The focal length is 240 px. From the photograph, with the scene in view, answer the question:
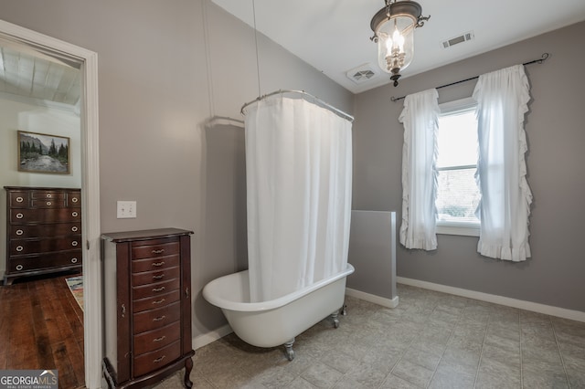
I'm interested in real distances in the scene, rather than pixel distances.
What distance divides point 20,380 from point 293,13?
3.25 meters

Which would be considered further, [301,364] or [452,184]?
[452,184]

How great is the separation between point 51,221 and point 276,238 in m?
3.88

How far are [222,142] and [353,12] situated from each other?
165cm

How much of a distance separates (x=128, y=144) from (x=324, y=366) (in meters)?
2.00

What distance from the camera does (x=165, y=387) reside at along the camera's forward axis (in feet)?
4.85

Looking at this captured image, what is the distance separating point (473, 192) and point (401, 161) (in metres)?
0.91

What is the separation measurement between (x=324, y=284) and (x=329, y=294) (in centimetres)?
22

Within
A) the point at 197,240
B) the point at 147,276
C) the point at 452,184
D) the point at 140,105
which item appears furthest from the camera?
the point at 452,184

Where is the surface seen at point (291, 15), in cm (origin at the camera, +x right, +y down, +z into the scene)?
(-1, -164, 221)

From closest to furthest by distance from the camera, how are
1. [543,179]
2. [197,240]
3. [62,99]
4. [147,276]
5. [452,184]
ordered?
[147,276]
[197,240]
[543,179]
[452,184]
[62,99]

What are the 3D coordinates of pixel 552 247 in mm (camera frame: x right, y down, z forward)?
(2596, 534, 2406)

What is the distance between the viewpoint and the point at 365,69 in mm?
3107

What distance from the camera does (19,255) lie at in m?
3.27

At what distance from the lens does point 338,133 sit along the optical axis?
2.12 metres

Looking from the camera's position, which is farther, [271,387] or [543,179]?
[543,179]

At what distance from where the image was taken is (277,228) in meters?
1.70

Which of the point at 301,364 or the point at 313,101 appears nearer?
the point at 301,364

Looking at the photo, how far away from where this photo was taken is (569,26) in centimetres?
235

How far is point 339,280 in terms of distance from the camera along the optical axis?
2.13 meters

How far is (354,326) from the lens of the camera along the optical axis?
2.22 m

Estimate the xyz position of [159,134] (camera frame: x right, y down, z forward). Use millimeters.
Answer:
(-954, -430, 1729)

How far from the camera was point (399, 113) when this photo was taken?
337 centimetres
